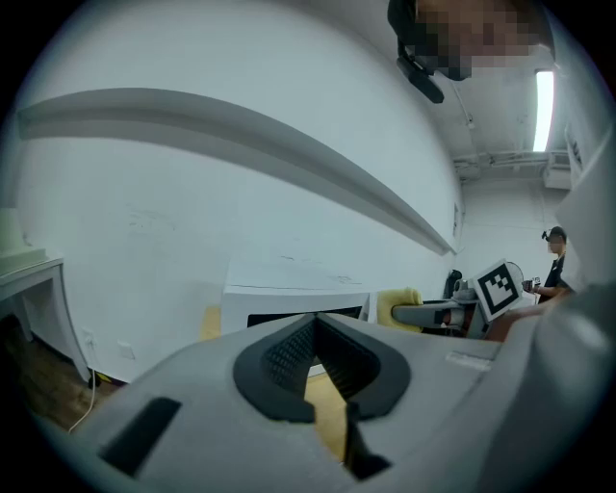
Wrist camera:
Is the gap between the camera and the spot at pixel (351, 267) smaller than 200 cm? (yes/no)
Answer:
yes
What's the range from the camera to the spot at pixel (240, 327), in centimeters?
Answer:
20.4
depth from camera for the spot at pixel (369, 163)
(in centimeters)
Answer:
66.6
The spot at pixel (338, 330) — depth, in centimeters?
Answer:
8.3
